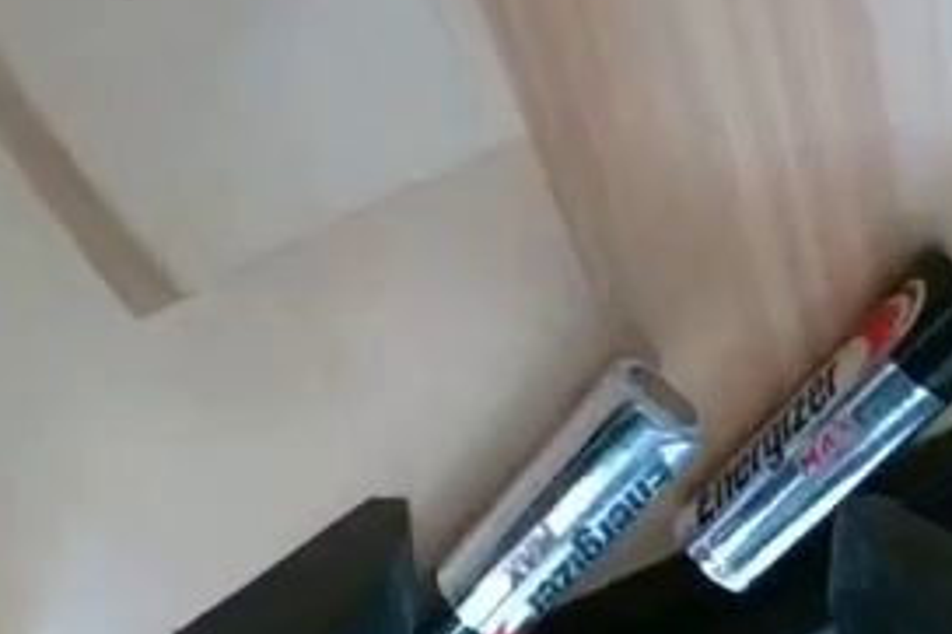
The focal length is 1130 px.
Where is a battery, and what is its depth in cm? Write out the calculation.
Position in the image: (610, 460)
Edges: (498, 501), (584, 574)
Apparent span = √((584 - 498)² + (574 - 501)²) = 113 px
Physical span ≈ 1.3 cm
Distance = focal length · physical span / apparent span = 1130 · 1.3 / 113 = 13.0 cm
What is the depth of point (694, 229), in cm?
12.2
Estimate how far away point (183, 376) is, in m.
0.117
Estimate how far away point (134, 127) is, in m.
0.099
